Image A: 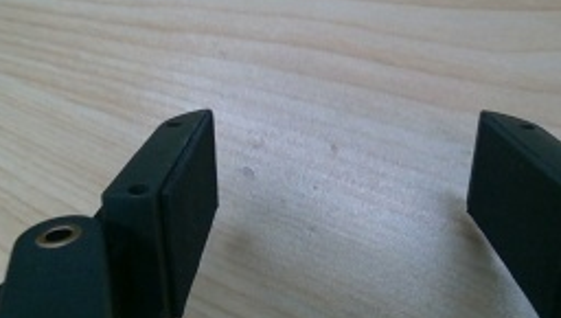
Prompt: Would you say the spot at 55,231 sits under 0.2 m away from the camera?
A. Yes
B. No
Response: A

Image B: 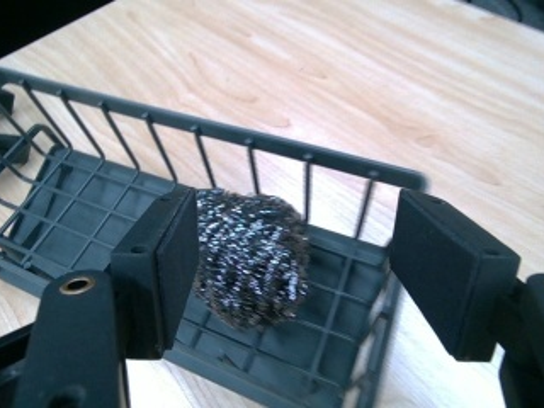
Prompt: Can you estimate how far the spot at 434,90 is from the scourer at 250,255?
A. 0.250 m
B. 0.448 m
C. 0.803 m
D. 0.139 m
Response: A

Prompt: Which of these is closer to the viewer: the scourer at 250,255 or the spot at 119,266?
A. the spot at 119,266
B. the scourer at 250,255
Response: A

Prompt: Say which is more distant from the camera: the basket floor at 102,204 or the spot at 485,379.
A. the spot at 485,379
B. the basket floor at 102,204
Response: B

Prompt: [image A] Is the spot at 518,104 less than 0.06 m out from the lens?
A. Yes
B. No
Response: B

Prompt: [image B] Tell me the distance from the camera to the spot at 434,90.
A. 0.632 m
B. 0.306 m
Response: B

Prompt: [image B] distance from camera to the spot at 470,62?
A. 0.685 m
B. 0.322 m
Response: B

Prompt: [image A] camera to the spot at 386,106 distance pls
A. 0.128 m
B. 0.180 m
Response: A

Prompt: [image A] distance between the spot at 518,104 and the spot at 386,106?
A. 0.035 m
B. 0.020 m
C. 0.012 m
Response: A

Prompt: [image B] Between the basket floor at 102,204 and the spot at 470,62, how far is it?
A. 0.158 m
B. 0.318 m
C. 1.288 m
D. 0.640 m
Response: B

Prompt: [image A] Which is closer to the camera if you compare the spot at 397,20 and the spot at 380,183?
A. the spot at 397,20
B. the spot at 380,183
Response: B

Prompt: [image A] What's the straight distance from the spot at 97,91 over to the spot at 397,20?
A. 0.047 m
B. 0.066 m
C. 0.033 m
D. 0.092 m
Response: D

